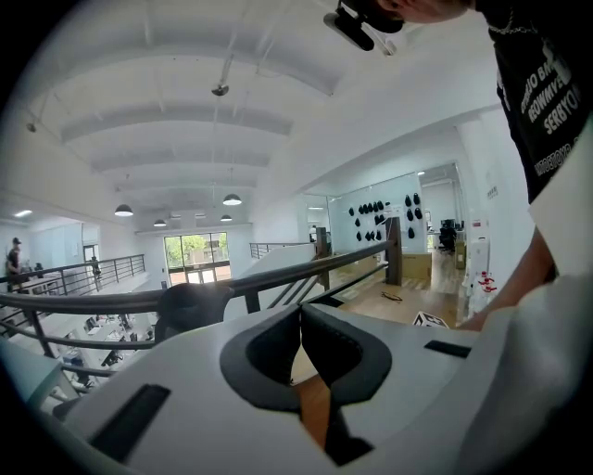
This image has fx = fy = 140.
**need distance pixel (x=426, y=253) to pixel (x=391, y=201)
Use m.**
Around 1.45 metres

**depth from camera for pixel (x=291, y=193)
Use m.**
Around 3.22 metres

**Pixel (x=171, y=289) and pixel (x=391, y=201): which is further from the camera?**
Pixel (x=391, y=201)

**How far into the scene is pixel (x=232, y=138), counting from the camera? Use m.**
Around 2.81 metres

